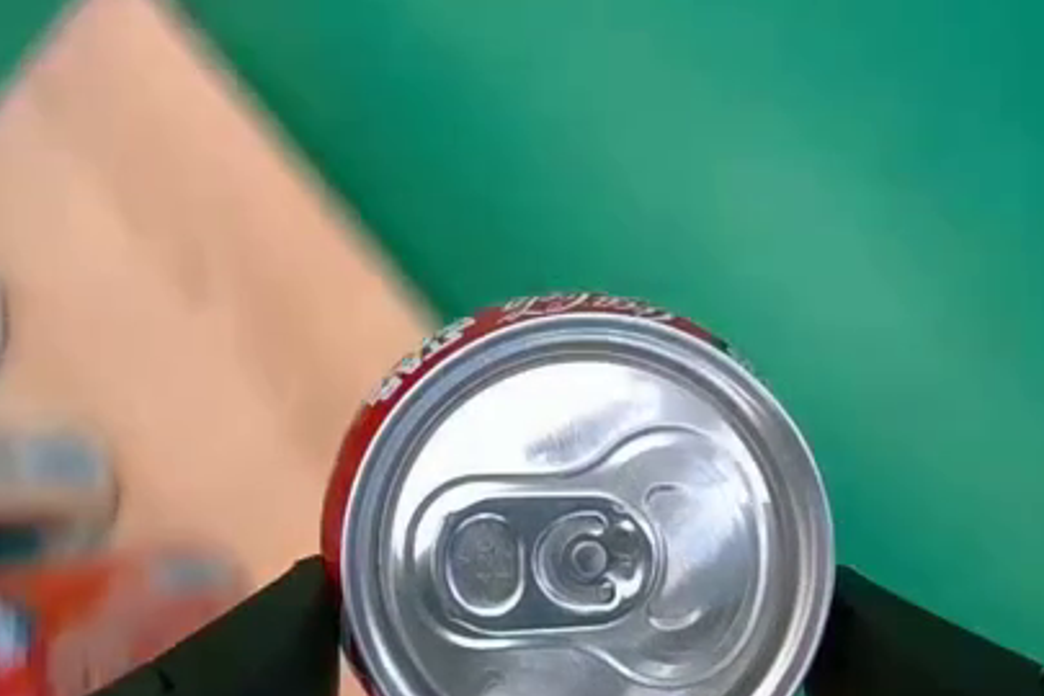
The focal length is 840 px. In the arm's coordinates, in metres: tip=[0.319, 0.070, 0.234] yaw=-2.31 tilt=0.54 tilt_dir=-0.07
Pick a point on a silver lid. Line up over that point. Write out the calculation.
Silver lid: pixel (581, 560)
Going straight down, the gripper lands at: (568, 598)
Gap right in the image ~ 0.005 m
Gap up in the image ~ 0.006 m
Image right, in the arm's axes = (cos(yaw), sin(yaw)) = (cos(-2.31), sin(-2.31)) = (-0.674, -0.739)
Image up, in the arm's axes = (-sin(yaw), cos(yaw)) = (0.739, -0.674)
Move = gap right * image right + gap up * image up = 0.005 * (-0.674, -0.739) + 0.006 * (0.739, -0.674) = (0.001, -0.008) m
Goal = tip + move = (0.319, 0.070) + (0.001, -0.008) = (0.320, 0.062) m
Length of the move = sqrt(0.001**2 + (-0.008)**2) = 0.008 m
Lined up before moving (within 0.02 m)? 0.008 < 0.02, so yes
